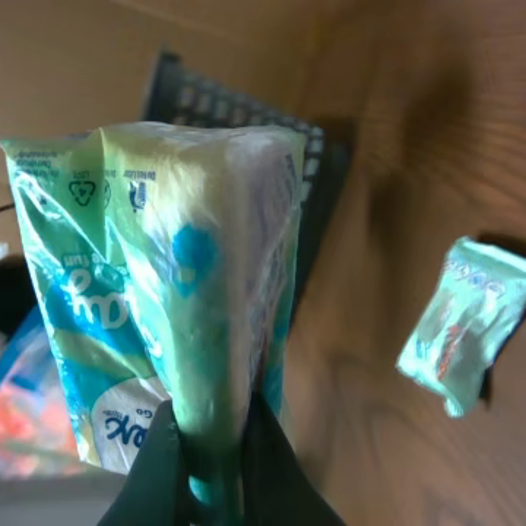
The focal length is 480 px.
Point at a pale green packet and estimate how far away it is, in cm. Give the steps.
Location: (477, 306)
Endpoints: (433, 389), (502, 251)
Apparent size = sqrt((502 - 433)**2 + (389 - 251)**2) = 154 px
Real size ~ 11.1 cm
Depth = focal length * real size / apparent size = 480 * 11.1 / 154 = 34.6 cm
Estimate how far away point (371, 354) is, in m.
0.48
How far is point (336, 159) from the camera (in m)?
0.62
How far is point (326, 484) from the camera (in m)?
0.51
